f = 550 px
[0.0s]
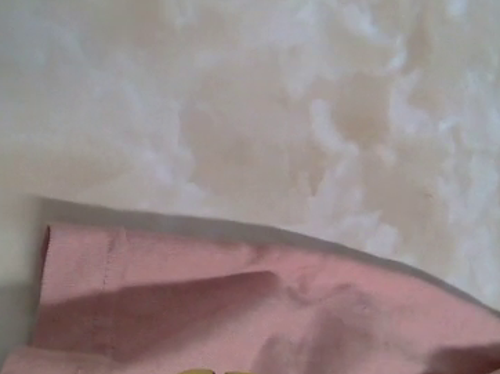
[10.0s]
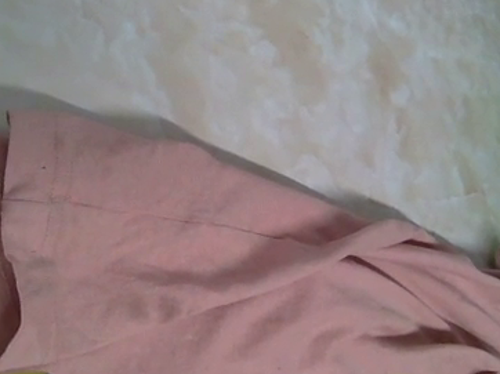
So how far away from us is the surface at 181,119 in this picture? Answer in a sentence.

Judging by eye, the surface at 181,119 is 28 cm from the camera.

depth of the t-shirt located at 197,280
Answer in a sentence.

The t-shirt located at 197,280 appears at a camera distance of 25 cm.

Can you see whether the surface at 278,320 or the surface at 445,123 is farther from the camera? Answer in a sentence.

Looking at the surface at 278,320 and the surface at 445,123, the one further back is the surface at 445,123.

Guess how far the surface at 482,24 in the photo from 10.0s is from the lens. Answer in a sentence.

The camera sees the surface at 482,24 in the photo from 10.0s at a depth of 52 cm.

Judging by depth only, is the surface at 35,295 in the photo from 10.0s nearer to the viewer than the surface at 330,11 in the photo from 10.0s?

yes

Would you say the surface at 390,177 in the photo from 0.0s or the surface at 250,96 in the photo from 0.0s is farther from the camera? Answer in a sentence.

Checking the surface at 390,177 in the photo from 0.0s against the surface at 250,96 in the photo from 0.0s, the farther from the camera turns out to be the surface at 390,177 in the photo from 0.0s.

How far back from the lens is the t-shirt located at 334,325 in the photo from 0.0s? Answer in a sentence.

The distance from the camera to the t-shirt located at 334,325 in the photo from 0.0s comes out to 23 cm.

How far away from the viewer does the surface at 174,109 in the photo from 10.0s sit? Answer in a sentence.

The picture puts the surface at 174,109 in the photo from 10.0s at a depth of 28 cm.

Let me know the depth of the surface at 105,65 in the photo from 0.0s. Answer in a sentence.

Along the camera's viewing axis, the surface at 105,65 in the photo from 0.0s is 18 cm out.

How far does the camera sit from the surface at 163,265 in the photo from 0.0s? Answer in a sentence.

The surface at 163,265 in the photo from 0.0s lies at roughly 18 cm from the camera.

